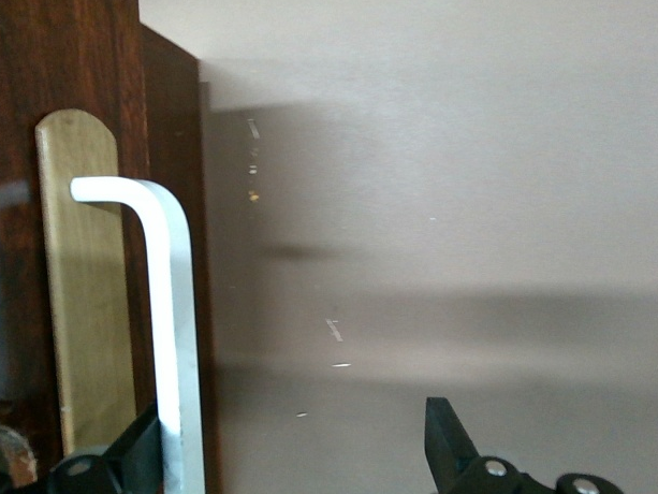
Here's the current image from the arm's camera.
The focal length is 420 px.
Input: Estimate how far from the lens the white handle @ (172, 343) is.
A) 4.9 in
B) 9.7 in
Output: A
Input: quick q: the spot at pixel (104, 364) farther from cam than the spot at pixel (397, 310)?
A) No
B) Yes
Output: A
Input: What's the range from the camera to the spot at pixel (483, 148)?
A) 9.5 in
B) 4.5 in
Output: A
Input: Depth of the spot at pixel (517, 391) from the viewer?
A) 14.8 in
B) 22.3 in
C) 33.7 in
D) 9.8 in
Output: D
